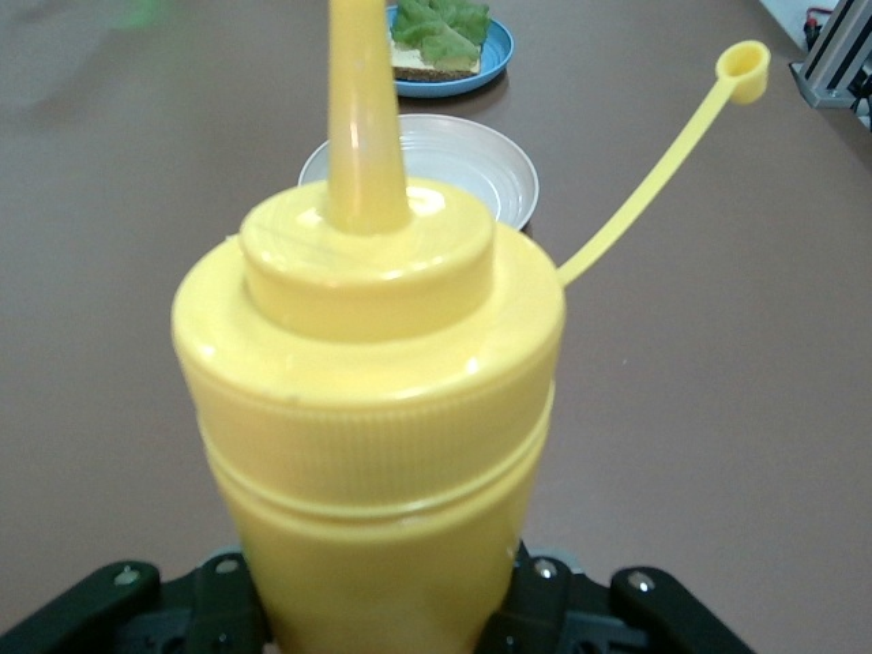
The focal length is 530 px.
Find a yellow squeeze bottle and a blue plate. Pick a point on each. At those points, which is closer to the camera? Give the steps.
Yellow squeeze bottle: pixel (368, 337), depth ≈ 6.7 cm
Blue plate: pixel (497, 48), depth ≈ 59.7 cm
Depths: 6.7 < 59.7
Closer to the camera: yellow squeeze bottle
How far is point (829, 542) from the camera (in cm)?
28.8
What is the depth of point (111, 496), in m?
0.30
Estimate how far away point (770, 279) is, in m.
0.41
